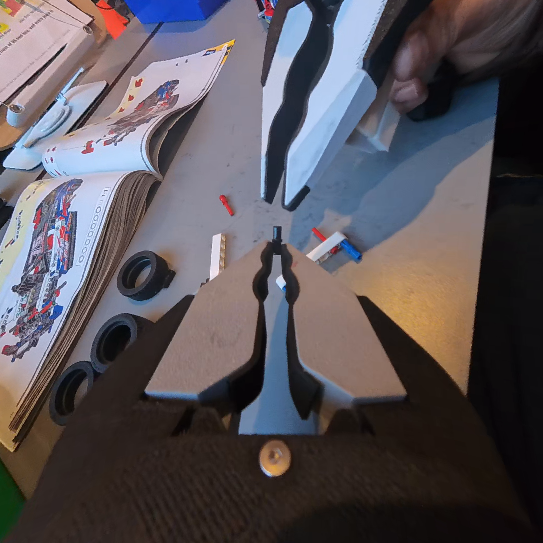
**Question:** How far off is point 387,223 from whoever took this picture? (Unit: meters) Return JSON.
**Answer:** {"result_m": 0.175}

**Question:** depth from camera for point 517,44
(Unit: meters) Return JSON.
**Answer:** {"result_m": 0.155}

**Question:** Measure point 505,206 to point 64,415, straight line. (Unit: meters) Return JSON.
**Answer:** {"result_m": 0.390}

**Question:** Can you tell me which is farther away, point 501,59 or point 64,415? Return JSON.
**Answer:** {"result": "point 64,415"}

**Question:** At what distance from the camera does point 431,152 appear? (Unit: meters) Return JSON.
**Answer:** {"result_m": 0.185}

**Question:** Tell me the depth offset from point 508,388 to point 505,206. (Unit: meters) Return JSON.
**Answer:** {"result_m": 0.046}

